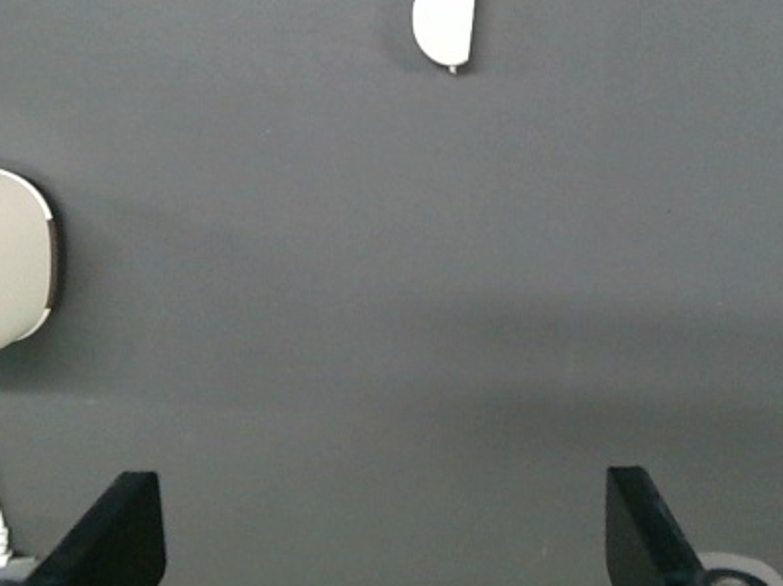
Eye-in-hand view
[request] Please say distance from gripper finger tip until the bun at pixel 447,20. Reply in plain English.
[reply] Right now, the bun at pixel 447,20 is 419 mm from the gripper tips.
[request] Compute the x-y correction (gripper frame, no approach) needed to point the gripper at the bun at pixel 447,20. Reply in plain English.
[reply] Aligning the claw with the bun at pixel 447,20 in the tool frame takes 18 mm to the right and 175 mm up.
